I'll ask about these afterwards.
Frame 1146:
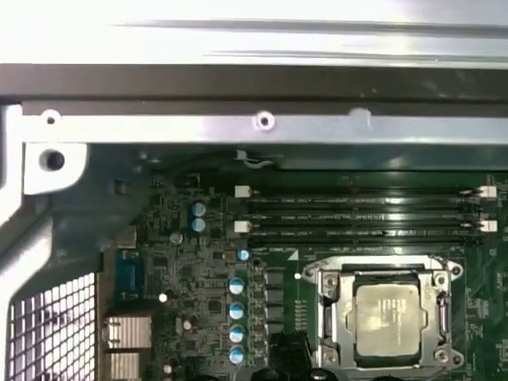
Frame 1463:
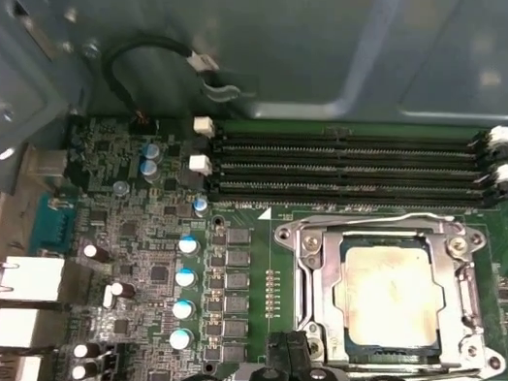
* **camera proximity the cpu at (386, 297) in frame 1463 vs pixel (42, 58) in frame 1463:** Pixel (42, 58) in frame 1463
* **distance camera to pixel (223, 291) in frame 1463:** 17.6 cm
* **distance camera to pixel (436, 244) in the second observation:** 17.7 cm
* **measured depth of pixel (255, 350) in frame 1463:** 16.8 cm
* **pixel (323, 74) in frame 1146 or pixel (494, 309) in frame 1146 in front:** Pixel (323, 74) in frame 1146
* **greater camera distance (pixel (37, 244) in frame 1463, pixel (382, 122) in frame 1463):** Pixel (382, 122) in frame 1463
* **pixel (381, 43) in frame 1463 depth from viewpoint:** 15.4 cm
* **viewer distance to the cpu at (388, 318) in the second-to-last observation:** 22.8 cm
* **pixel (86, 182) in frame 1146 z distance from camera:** 9.8 cm
